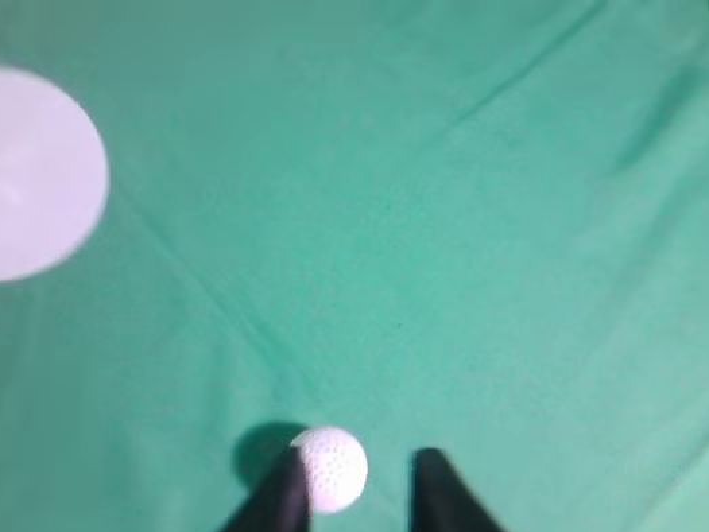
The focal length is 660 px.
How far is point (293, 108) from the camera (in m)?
0.402
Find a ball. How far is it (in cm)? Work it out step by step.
Position in the image: (333, 469)
Edges: (322, 428), (346, 506)
Apparent span = sqrt((346 - 322)^2 + (506 - 428)^2) = 82 px
Physical span: about 3.8 cm
Depth = focal length * physical span / apparent span = 660 * 3.8 / 82 = 30.6 cm
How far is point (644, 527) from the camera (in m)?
0.334
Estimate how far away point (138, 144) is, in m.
0.389
